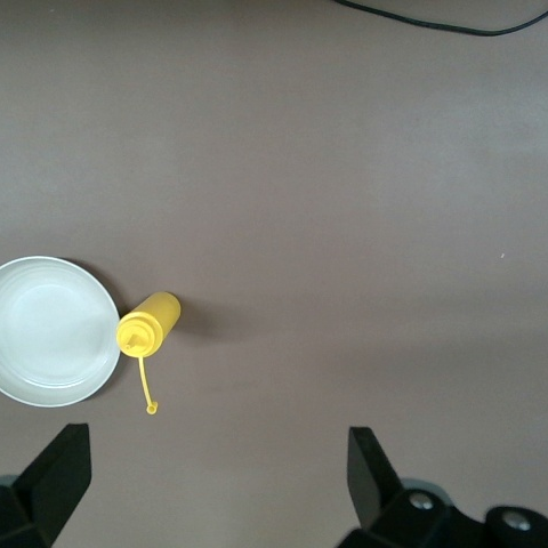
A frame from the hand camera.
How far is the yellow squeeze bottle at (143,330) in front of your fingers, counting only the gripper's forward direction? -> Approximately 26.5 centimetres
If I wanted my jaws lined up with the yellow squeeze bottle at (143,330), how far would I slide sideways? -> 9.2 centimetres left
